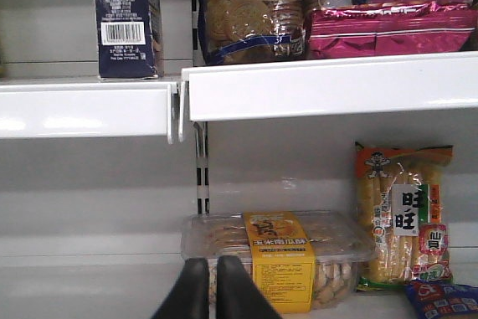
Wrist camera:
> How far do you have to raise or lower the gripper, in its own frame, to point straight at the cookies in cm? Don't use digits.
seven centimetres up
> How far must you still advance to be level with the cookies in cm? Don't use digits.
twenty-two centimetres
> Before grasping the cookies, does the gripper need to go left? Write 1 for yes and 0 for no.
1
